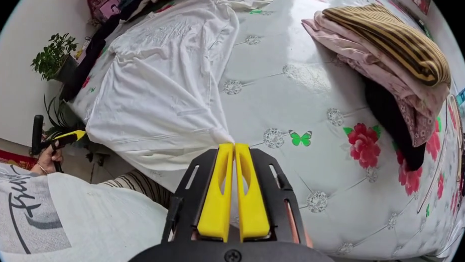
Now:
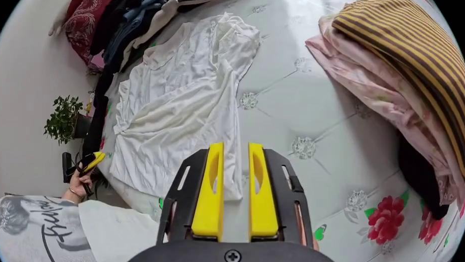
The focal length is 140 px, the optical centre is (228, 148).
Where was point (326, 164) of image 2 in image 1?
[308, 84]
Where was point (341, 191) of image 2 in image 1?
[322, 105]
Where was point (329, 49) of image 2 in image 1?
[317, 26]
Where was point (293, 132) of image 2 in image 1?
[284, 61]
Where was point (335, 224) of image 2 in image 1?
[320, 132]
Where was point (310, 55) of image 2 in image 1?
[303, 27]
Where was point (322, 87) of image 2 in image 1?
[308, 44]
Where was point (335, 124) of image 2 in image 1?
[315, 64]
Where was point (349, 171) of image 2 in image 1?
[326, 93]
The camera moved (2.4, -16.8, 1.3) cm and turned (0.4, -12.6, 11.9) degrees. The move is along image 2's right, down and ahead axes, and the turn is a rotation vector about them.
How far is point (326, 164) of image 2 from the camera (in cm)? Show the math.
Same point in image 1: (308, 84)
Lens distortion: too large to triangulate
Estimated depth ≈ 16.8 cm
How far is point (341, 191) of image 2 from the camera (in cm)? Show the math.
Same point in image 1: (322, 105)
Lens distortion: too large to triangulate
Estimated depth ≈ 15.3 cm
